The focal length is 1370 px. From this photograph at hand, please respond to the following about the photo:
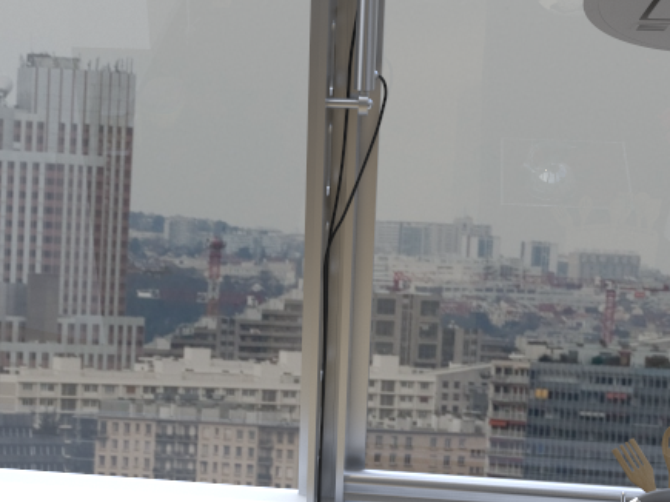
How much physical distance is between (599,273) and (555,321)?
0.66ft

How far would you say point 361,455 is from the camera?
176 inches

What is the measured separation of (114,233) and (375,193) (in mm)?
847

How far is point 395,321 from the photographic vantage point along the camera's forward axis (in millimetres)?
4365

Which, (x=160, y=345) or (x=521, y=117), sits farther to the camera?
(x=160, y=345)

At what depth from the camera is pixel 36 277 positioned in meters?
4.44

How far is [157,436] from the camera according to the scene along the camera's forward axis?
4.54 meters

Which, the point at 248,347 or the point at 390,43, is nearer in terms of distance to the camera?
the point at 390,43

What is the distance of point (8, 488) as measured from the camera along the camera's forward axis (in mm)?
4352

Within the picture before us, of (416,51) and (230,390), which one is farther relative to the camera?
(230,390)

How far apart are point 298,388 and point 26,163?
3.72ft

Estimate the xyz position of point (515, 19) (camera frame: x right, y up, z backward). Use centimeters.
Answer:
(52, 67, -410)

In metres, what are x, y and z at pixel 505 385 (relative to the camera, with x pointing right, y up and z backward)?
(0.54, -0.43, -4.39)

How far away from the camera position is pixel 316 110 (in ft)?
13.8

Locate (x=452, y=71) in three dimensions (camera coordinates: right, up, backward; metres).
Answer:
(0.34, 0.53, -4.16)

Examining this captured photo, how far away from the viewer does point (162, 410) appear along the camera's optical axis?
4.51 meters

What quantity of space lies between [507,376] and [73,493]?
4.75 ft

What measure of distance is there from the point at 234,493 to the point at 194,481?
0.19 metres

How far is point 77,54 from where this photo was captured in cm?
424

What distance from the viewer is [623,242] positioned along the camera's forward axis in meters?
4.24

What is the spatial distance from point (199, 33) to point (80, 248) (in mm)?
792
